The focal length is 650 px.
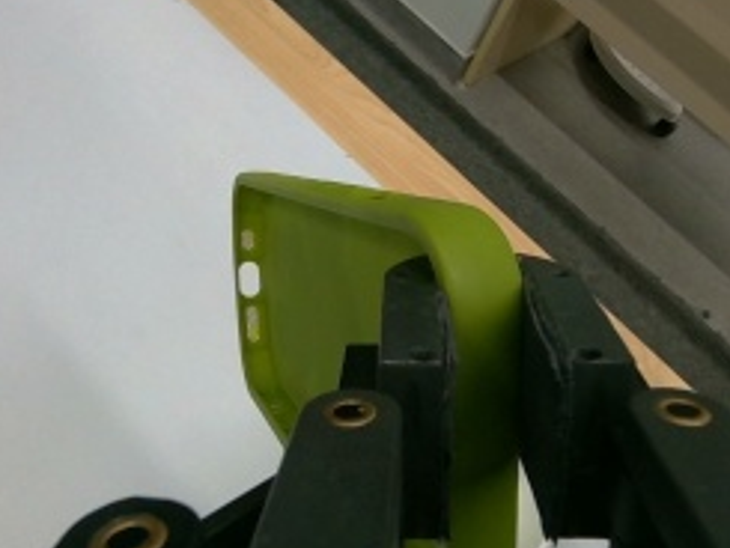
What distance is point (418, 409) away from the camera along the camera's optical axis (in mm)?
75

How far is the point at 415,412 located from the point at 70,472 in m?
0.31

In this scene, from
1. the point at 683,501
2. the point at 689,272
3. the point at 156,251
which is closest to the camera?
the point at 683,501

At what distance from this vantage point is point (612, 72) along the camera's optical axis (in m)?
1.80

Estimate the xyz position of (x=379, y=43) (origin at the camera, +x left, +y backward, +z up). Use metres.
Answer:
(-0.041, -1.675, 0.599)

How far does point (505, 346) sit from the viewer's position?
0.09 meters

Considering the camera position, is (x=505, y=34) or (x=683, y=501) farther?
(x=505, y=34)

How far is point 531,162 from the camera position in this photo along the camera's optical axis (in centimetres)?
158.8

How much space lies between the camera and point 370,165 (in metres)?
0.55

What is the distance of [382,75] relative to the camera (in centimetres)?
160.4

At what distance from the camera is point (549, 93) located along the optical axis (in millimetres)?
1775

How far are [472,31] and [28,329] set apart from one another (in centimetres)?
141.4

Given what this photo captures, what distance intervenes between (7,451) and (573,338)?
334mm

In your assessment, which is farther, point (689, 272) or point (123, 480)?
point (689, 272)

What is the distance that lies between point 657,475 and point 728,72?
143.0cm

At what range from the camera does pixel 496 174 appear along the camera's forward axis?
1.53 metres

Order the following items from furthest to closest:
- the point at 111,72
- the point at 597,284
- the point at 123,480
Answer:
the point at 597,284 > the point at 111,72 > the point at 123,480

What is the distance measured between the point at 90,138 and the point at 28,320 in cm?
14.3

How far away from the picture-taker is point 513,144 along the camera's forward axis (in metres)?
1.61

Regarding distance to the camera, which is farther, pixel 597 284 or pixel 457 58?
pixel 457 58

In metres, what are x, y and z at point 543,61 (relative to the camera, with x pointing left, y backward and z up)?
(-0.528, -1.865, 0.629)

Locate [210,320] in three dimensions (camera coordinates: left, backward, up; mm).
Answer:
(93, -403, -28)

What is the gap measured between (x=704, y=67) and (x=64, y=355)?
51.98 inches
